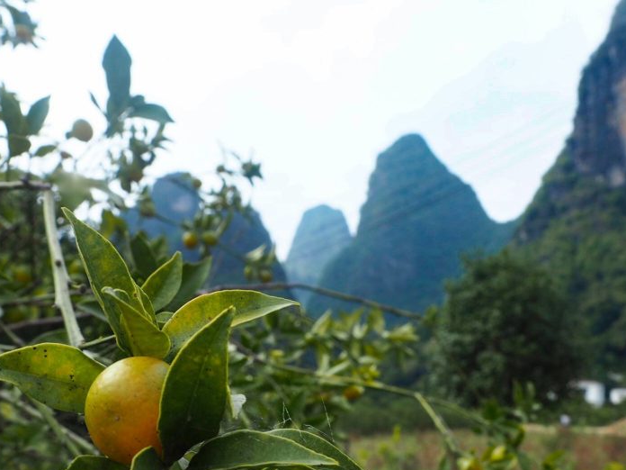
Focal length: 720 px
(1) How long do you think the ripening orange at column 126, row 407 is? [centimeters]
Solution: 3.4
